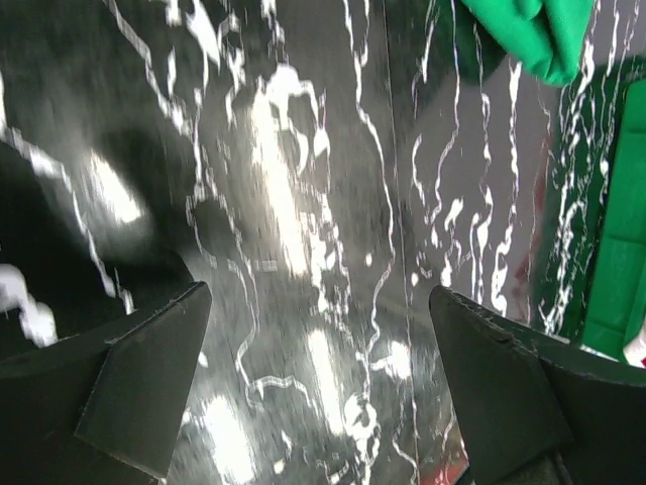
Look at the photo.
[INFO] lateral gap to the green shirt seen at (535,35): 0.123m right.
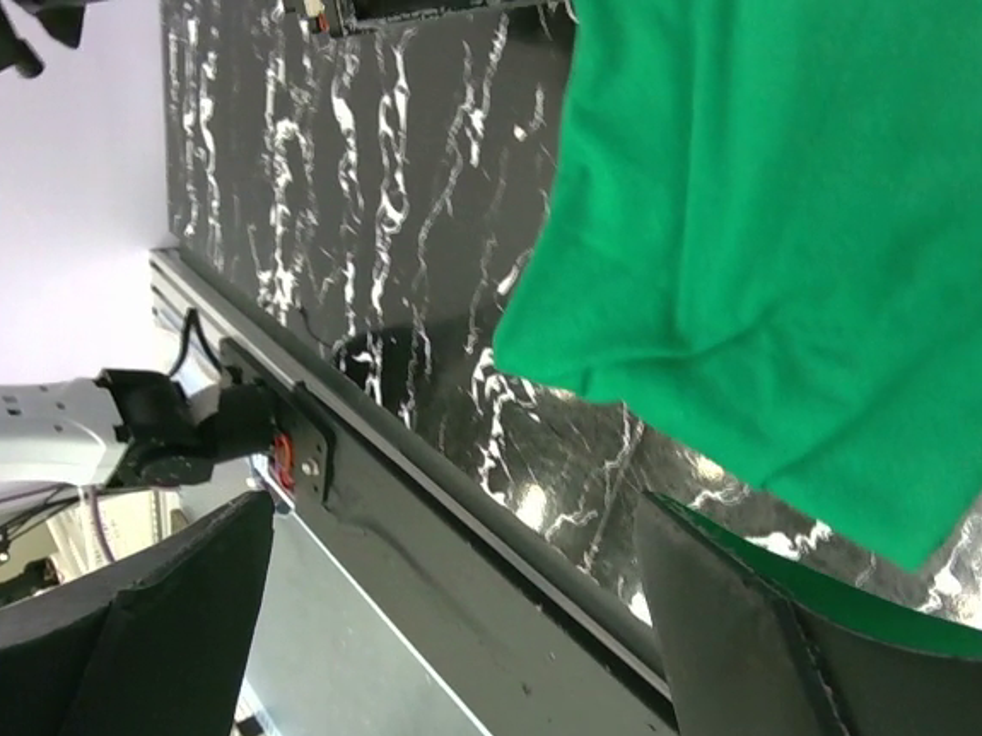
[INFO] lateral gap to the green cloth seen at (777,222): 0.108m right.
